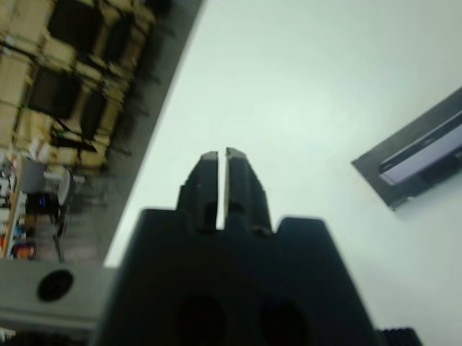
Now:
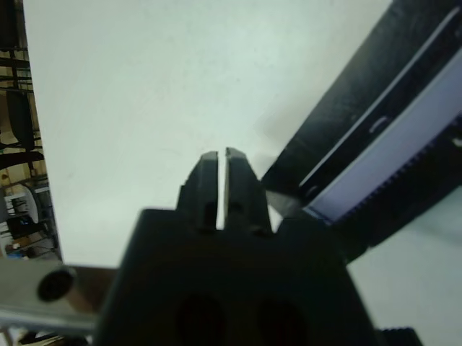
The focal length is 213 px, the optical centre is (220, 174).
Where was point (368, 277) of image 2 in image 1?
[423, 257]
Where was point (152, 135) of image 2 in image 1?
[278, 146]
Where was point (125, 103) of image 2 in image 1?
[261, 123]
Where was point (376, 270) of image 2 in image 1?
[429, 252]
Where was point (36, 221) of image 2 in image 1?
[61, 204]
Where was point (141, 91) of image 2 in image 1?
[280, 119]
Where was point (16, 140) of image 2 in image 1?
[80, 129]
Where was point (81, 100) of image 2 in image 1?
[220, 114]
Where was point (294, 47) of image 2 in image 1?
[402, 120]
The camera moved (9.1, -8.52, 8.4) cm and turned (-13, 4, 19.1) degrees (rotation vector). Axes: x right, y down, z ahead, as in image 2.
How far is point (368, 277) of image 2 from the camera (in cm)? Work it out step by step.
Match in image 1: (423, 257)
Lens distortion: too large to triangulate
Depth by eye ≈ 11.3 cm
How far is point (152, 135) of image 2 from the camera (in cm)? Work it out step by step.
Match in image 1: (278, 146)
Lens distortion: small
Without the rotation = (278, 146) rotated by (13, -4, -19.1) degrees = (245, 80)
Parallax in x = 245 - 152 = 93 px
Pixels from centre = 245 - 220 = 25 px
Depth = (focal length * move right - pixels from centre * move ahead) / parallax = (213 * 9.1 - 25 * 8.4) / 93 = (1938.3 - 210) / 93 = 1728.3 / 93 = 18.6 cm
